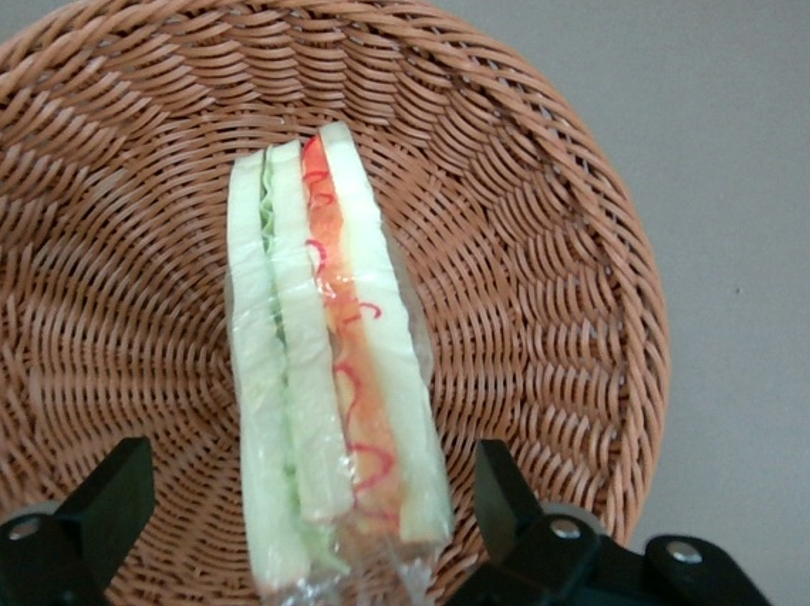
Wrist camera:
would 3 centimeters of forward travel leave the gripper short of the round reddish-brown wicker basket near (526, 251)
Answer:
Yes.
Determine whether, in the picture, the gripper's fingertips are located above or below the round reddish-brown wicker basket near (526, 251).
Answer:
Below.
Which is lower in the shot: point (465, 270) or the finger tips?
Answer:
The finger tips.
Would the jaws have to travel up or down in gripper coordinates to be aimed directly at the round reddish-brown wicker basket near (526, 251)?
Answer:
Up.
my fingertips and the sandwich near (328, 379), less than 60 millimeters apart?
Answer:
Yes.
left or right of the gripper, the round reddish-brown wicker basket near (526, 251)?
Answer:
Right.
